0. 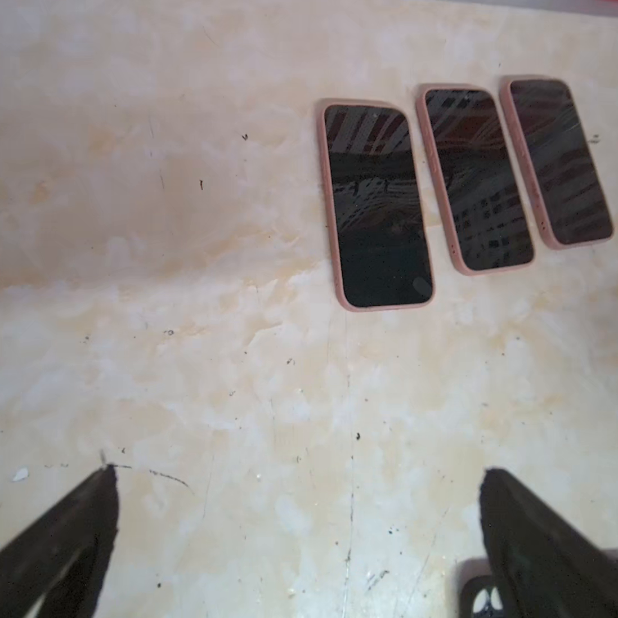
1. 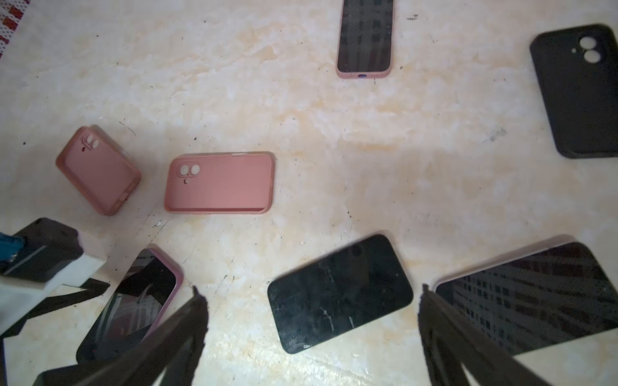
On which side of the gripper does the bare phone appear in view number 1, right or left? Left.
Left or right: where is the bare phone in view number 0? Right.
